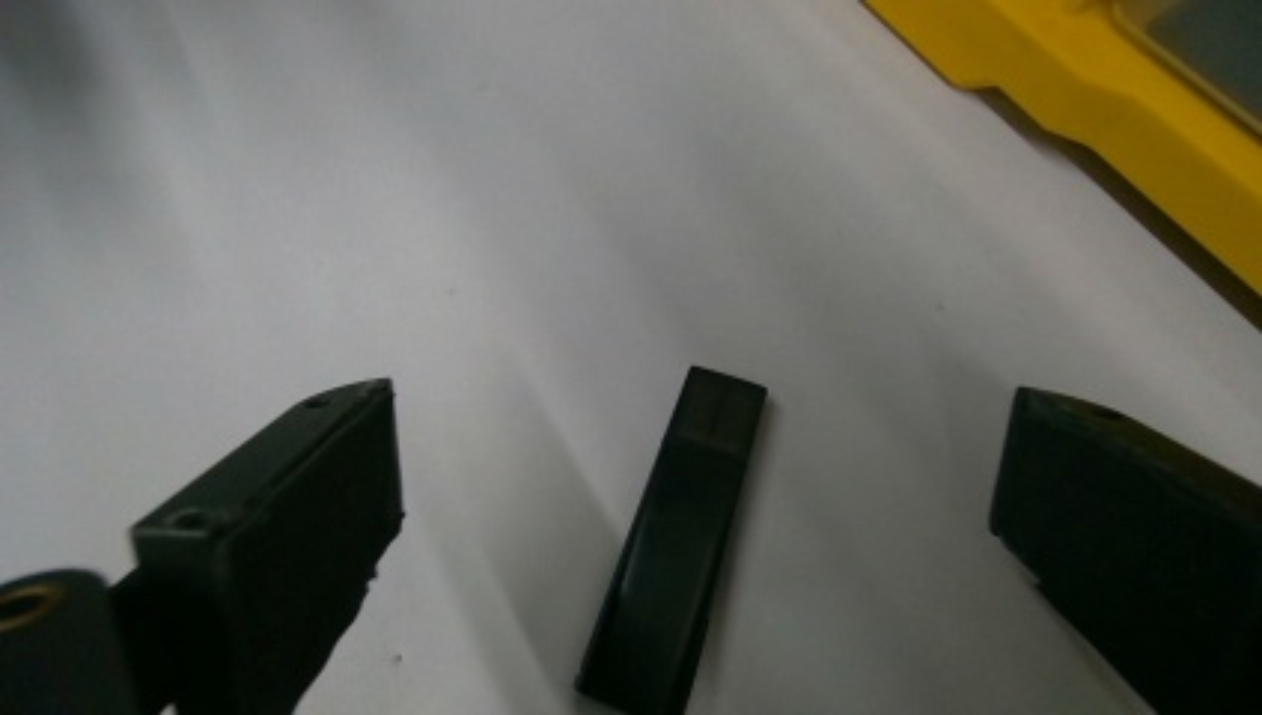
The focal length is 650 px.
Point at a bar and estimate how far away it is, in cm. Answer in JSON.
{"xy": [677, 543], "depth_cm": 11.2}
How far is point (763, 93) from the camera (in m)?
0.162
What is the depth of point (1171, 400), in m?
0.127
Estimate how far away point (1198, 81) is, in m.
0.124
